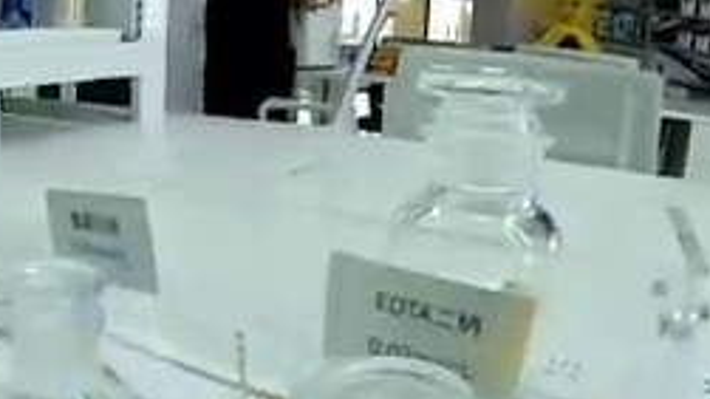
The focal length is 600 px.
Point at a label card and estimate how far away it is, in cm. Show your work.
Location: (386, 312)
Edge pixels: (325, 308), (524, 351)
Apparent size = sqrt((524 - 325)**2 + (351 - 308)**2) = 204 px
Real size ~ 4.8 cm
Depth = focal length * real size / apparent size = 600 * 4.8 / 204 = 14.1 cm
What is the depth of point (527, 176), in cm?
14.2
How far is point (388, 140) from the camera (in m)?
0.942
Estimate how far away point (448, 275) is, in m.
0.132
